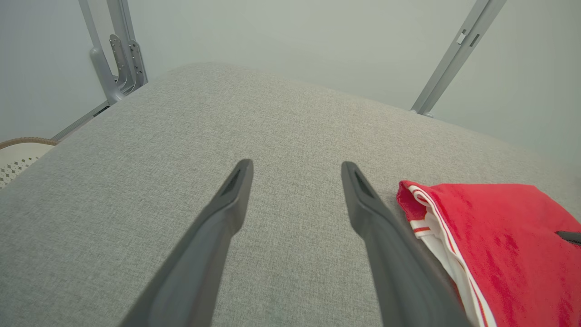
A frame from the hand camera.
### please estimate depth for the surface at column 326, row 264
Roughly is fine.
Around 8 inches.

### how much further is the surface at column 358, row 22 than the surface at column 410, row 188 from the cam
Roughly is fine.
Depth difference is 14 inches.

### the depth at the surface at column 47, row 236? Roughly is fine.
About 7 inches from the camera.

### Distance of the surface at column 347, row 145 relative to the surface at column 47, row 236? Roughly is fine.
They're about 13 inches apart.

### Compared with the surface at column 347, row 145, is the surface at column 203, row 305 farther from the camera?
No.

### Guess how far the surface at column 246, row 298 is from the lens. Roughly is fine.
About 7 inches.

